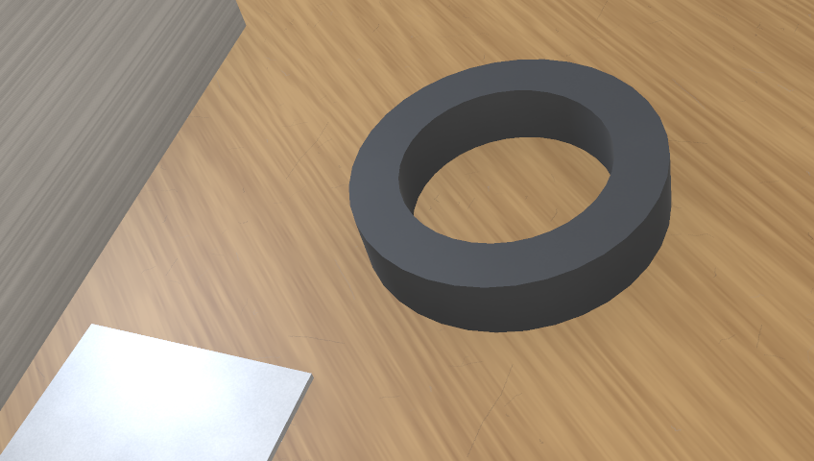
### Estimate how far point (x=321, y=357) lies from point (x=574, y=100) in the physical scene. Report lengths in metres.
0.130

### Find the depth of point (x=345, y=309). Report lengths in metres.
0.342

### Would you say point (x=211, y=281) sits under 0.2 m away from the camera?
no

